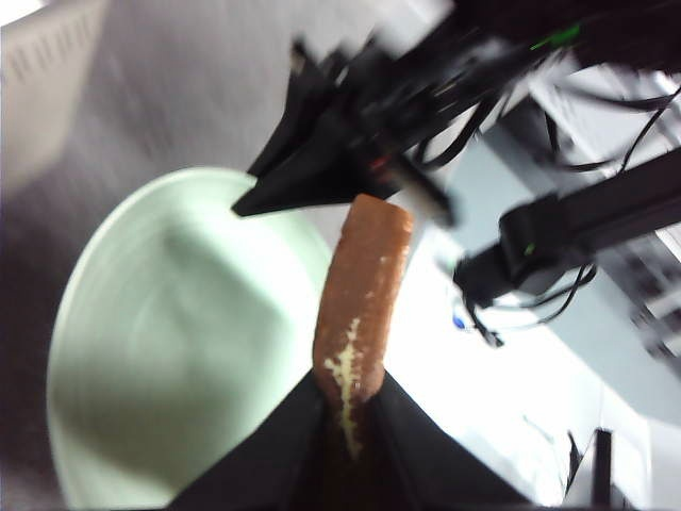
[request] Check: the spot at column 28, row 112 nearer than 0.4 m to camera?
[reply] yes
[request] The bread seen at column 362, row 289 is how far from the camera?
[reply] That's 0.095 m.
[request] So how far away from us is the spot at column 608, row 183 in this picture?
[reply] It's roughly 0.431 m from the lens.
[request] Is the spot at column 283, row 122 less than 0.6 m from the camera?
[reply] yes
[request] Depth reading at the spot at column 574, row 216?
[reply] 0.440 m from the camera.
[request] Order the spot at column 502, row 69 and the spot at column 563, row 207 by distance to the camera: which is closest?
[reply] It looks like the spot at column 502, row 69 is nearer.
